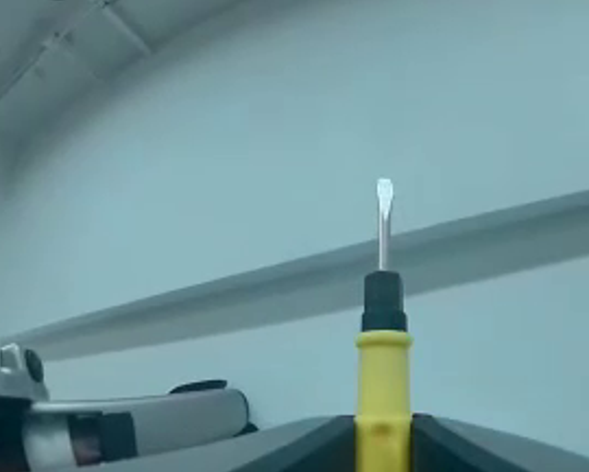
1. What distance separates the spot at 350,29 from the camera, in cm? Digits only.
133.0
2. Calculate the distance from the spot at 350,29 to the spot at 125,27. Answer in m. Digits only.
1.420
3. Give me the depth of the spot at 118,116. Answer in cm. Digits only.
194.0
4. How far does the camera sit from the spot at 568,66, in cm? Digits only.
83.8
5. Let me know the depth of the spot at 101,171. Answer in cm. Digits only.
181.8
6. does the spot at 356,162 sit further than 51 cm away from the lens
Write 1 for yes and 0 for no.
1
